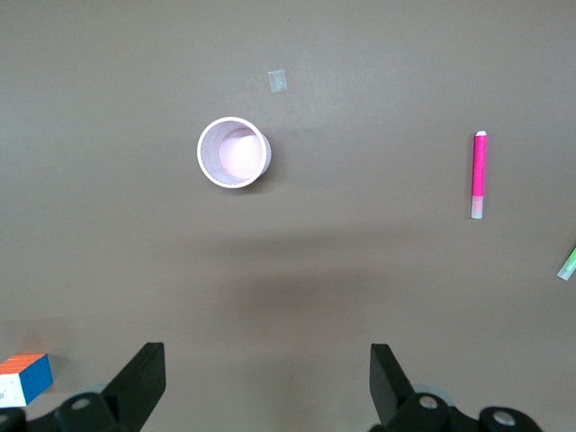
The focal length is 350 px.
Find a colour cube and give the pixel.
22,378

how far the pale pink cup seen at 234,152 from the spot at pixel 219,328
300 millimeters.

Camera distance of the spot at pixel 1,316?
614 millimeters.

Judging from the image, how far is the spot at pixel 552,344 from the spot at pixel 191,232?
625 millimeters.

